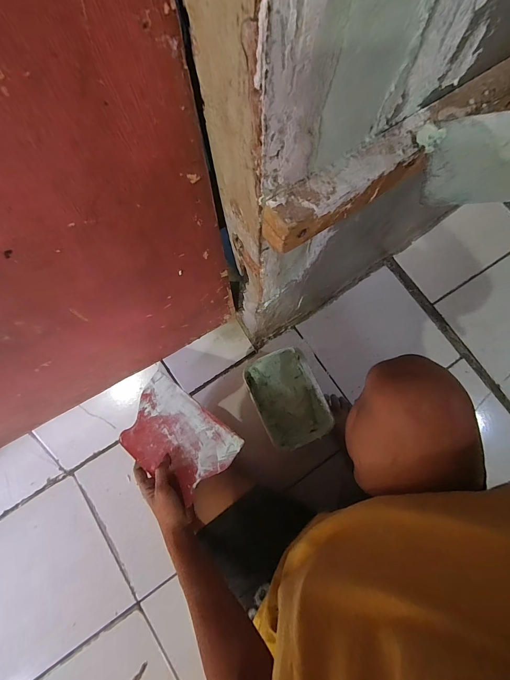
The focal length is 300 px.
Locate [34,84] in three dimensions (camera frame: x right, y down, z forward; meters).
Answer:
(-0.108, -0.125, 0.146)

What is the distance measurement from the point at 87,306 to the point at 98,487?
51.1cm

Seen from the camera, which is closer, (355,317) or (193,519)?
(193,519)

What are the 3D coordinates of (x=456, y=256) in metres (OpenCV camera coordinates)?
(0.508, -0.210, 0.753)

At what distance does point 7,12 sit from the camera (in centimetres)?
12.3

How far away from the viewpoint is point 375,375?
339 mm

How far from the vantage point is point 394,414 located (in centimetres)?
30.5

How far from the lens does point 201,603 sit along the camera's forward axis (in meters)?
0.411

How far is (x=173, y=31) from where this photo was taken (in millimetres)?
158

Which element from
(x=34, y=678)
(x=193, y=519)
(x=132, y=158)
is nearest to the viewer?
(x=132, y=158)

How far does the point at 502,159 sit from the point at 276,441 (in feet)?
1.939

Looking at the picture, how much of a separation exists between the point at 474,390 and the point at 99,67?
0.889 m

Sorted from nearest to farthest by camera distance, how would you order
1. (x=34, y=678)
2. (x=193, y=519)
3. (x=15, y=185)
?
(x=15, y=185)
(x=193, y=519)
(x=34, y=678)

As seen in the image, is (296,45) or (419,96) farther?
(419,96)

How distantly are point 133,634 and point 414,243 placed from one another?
1089 mm

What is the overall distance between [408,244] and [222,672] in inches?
35.18

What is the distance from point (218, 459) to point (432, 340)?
0.605 metres

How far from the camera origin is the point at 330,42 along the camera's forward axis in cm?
13.4

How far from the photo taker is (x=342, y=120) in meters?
0.192

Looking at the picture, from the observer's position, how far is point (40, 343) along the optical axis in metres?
0.358

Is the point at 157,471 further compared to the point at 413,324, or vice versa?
the point at 413,324

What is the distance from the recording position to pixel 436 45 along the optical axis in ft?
0.613

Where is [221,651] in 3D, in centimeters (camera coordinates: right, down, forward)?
(-4.2, 39.5, 37.8)
